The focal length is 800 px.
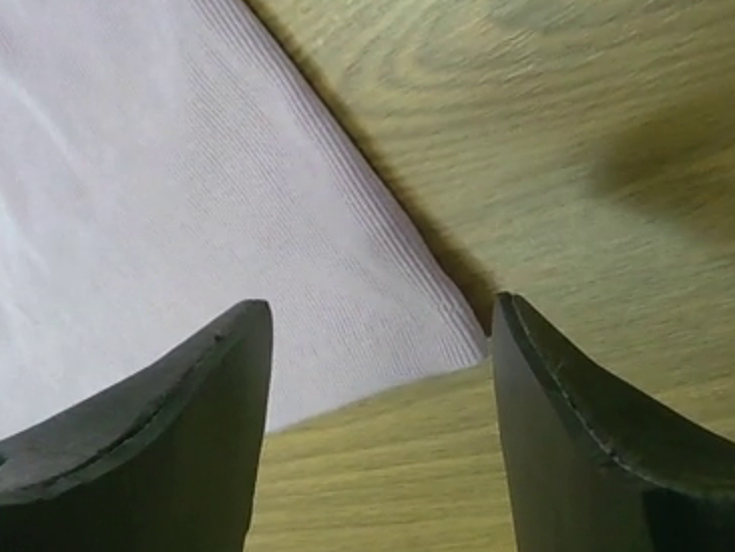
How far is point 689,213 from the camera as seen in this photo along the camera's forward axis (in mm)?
160

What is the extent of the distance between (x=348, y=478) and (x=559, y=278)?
112 mm

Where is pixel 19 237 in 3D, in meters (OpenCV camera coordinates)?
(-0.126, -0.014, 0.293)

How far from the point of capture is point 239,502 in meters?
0.124

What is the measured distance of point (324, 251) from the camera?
217 mm

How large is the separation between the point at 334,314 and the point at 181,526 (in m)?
0.135

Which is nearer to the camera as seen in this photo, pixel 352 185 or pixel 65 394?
pixel 352 185

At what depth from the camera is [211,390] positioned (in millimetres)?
106

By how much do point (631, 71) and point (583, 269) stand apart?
48 millimetres

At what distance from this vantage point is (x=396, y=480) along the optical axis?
24.8 cm

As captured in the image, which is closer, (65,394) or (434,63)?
(434,63)

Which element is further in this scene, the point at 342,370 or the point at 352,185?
the point at 342,370

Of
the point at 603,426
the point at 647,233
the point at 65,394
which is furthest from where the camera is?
the point at 65,394

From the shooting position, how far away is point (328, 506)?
0.273 m

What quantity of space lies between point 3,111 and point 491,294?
0.572ft

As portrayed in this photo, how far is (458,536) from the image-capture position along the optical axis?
0.806 ft

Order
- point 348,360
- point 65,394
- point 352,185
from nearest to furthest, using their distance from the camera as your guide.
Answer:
point 352,185, point 348,360, point 65,394

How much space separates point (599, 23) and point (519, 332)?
0.226 feet

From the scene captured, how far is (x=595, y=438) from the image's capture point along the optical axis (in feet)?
0.265

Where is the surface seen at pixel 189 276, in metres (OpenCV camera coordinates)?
(-0.055, 0.000, 0.253)

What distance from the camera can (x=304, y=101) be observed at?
0.196 m

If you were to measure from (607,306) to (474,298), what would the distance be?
1.33 inches

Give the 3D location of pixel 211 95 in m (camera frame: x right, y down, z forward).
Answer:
(-0.041, -0.048, 0.211)
